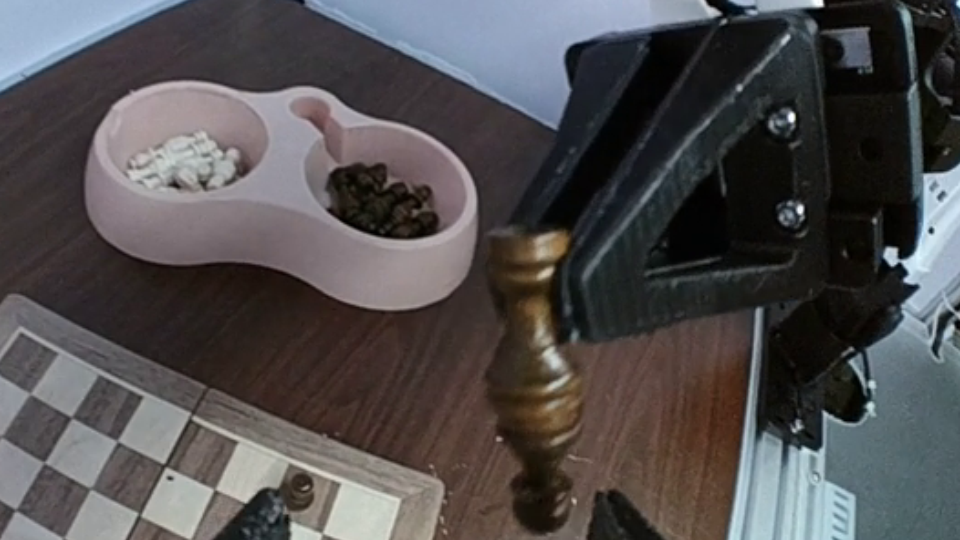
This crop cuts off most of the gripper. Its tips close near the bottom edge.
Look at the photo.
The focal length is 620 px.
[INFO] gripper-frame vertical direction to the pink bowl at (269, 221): down
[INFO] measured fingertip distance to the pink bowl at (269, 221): 33.0 centimetres
